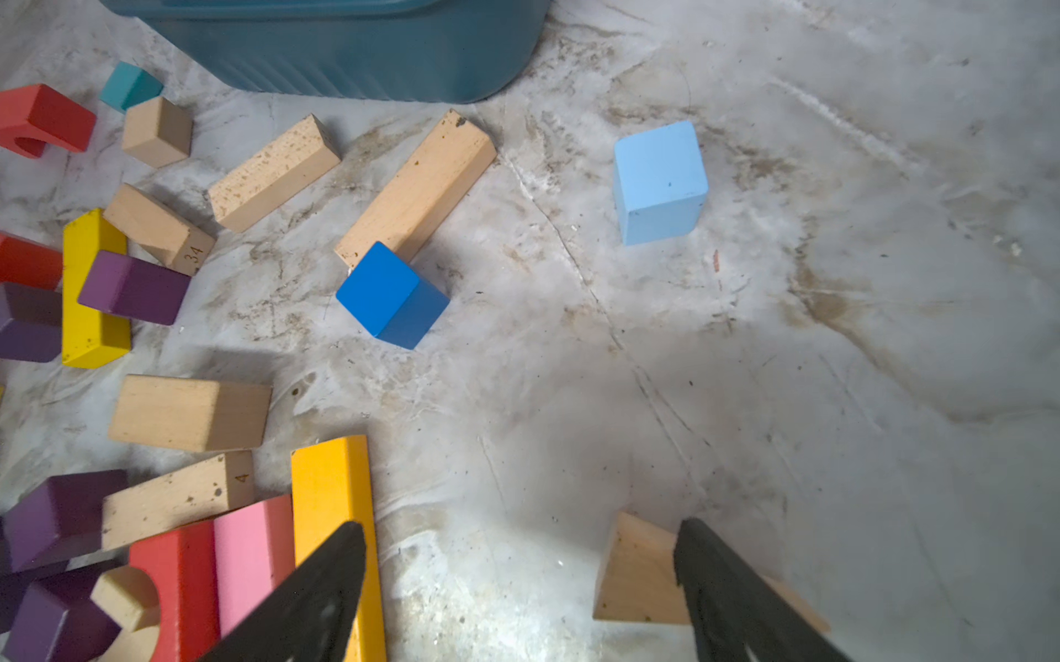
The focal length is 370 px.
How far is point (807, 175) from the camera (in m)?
0.153
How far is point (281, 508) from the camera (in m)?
0.168
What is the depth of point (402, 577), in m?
0.158
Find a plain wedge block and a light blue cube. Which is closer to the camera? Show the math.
Plain wedge block: at (636, 573), depth: about 11.3 cm
Light blue cube: at (660, 184), depth: about 13.6 cm
Compare the depths: 11.3 < 13.6
Closer to the camera: plain wedge block
